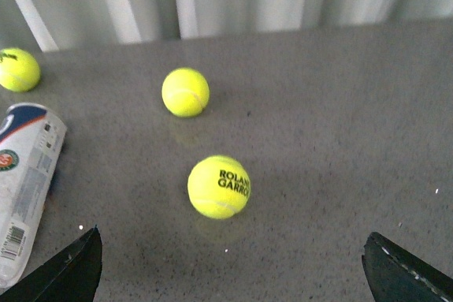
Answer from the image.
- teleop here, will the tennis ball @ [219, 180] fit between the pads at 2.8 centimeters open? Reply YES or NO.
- NO
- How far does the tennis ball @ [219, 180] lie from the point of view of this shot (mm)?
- about 321 millimeters
